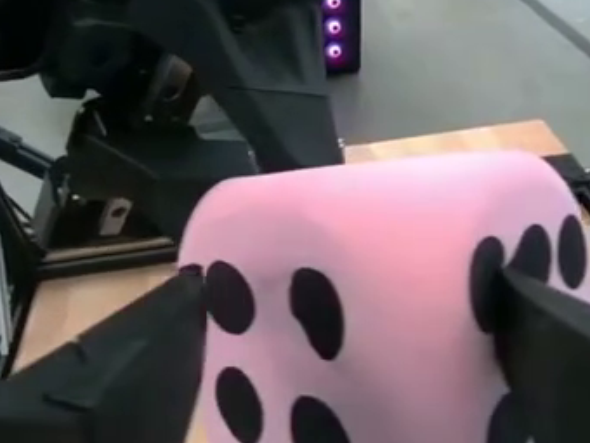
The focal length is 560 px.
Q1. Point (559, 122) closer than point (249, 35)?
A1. No

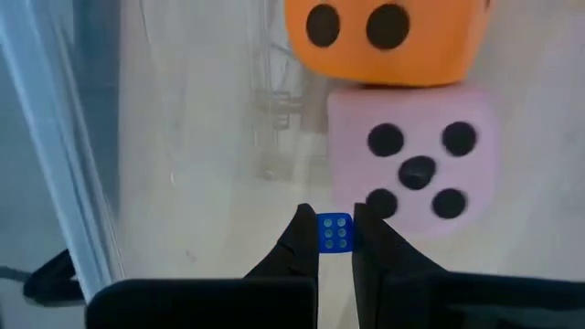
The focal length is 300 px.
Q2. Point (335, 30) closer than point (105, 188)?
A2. Yes

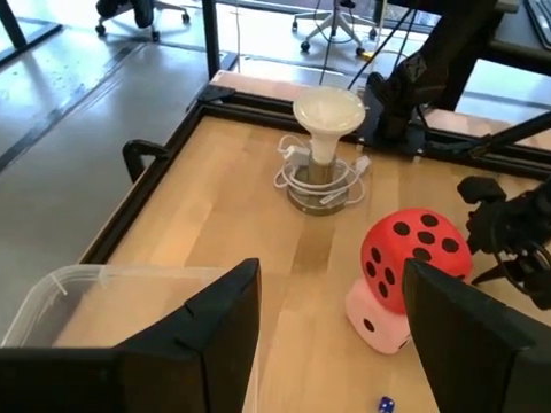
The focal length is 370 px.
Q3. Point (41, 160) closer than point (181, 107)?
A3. Yes

